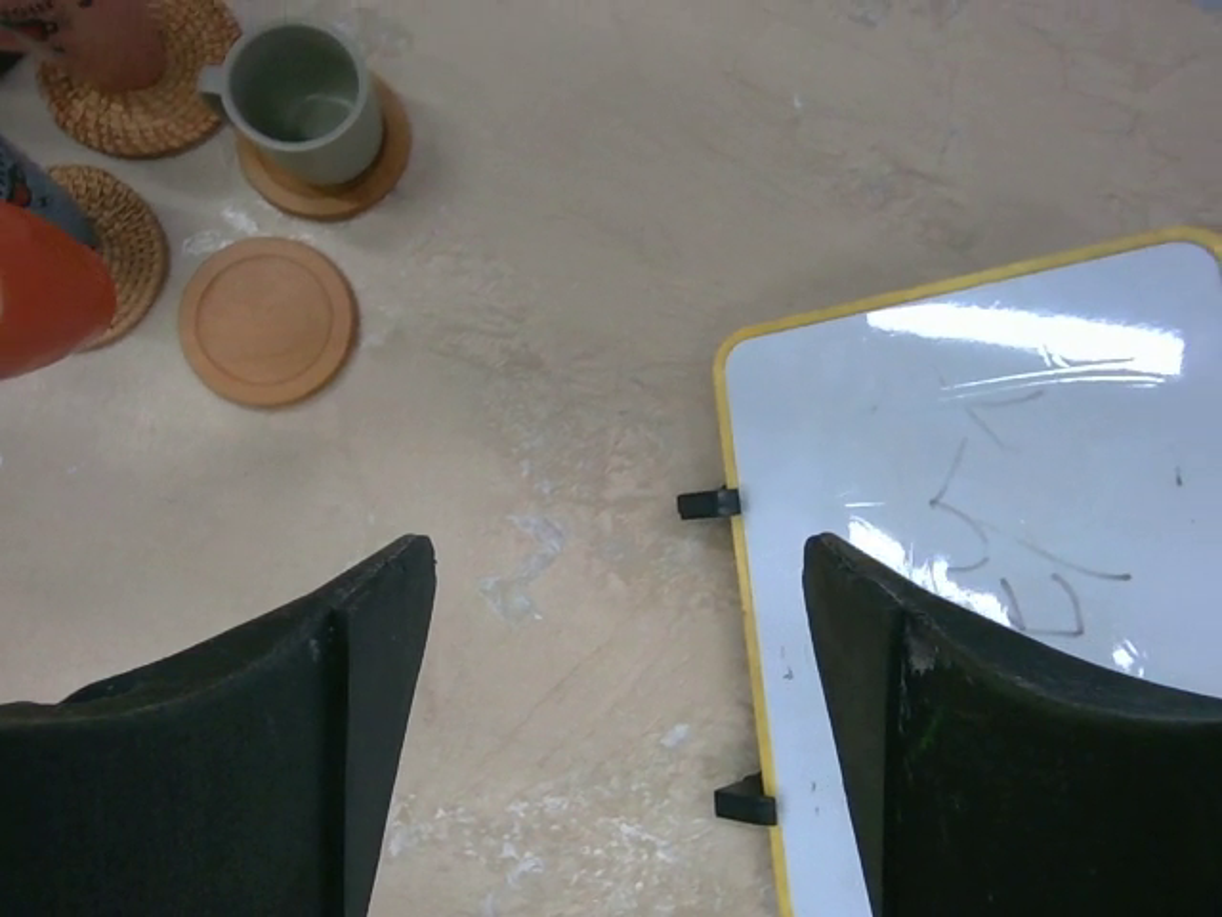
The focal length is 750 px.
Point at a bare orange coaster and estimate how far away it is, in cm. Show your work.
Location: (270, 306)
Endpoints: (180, 322), (356, 322)
Size in pixels = 356 − 180 = 176 px
Actual size ≈ 9.1 cm
Depth = focal length × actual size ÷ size in pixels = 750 × 9.1 ÷ 176 = 38.8 cm
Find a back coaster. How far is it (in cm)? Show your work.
Location: (134, 249)
Endpoints: (99, 168), (132, 327)
Size in pixels = √((132 − 99)² + (327 − 168)²) = 162 px
Actual size ≈ 8.8 cm
Depth = focal length × actual size ÷ size in pixels = 750 × 8.8 ÷ 162 = 40.7 cm
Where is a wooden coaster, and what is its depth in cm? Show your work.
Location: (163, 119)
Endpoints: (69, 133), (237, 35)
Size in pixels = √((237 − 69)² + (133 − 35)²) = 194 px
Actual size ≈ 10.2 cm
Depth = focal length × actual size ÷ size in pixels = 750 × 10.2 ÷ 194 = 39.4 cm
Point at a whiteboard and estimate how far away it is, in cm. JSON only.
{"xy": [1003, 430], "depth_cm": 31.2}
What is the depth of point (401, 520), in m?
0.39
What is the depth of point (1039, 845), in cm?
6.7
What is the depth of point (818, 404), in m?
0.35
